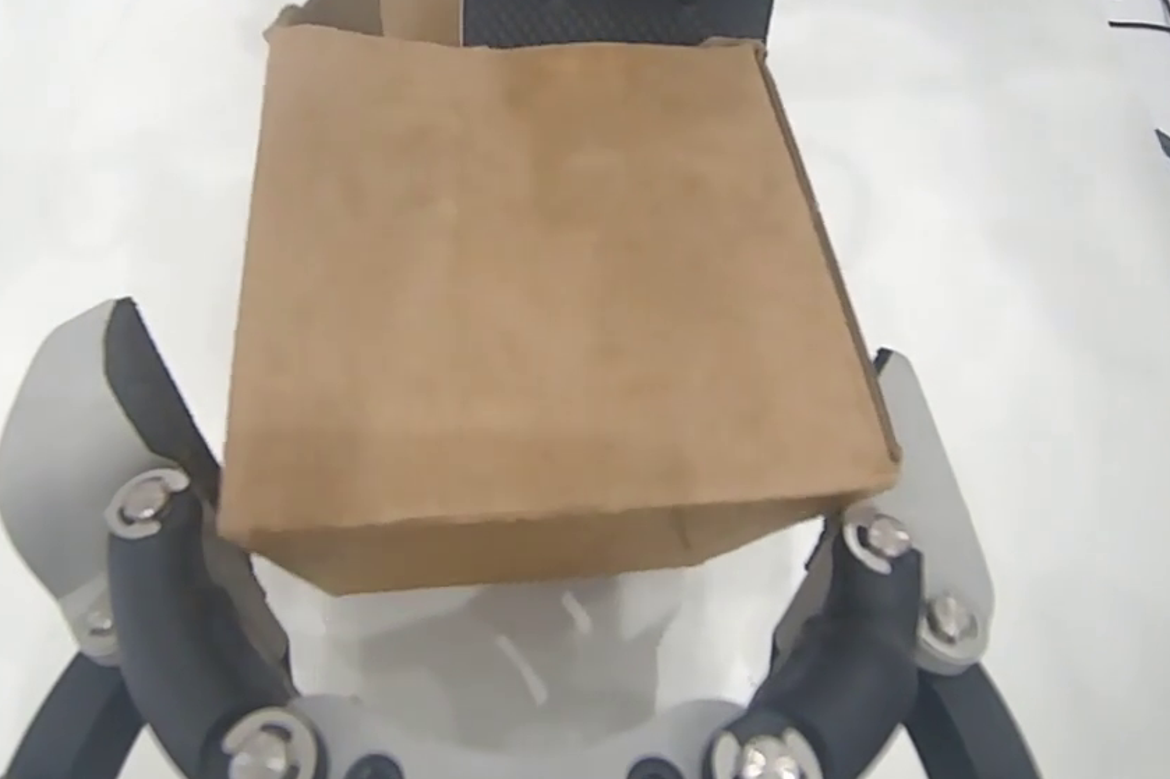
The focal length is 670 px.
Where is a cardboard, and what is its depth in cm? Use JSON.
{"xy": [544, 315], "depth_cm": 8.9}
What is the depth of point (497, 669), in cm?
14.0
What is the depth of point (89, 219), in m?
0.182
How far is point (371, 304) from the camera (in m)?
0.088
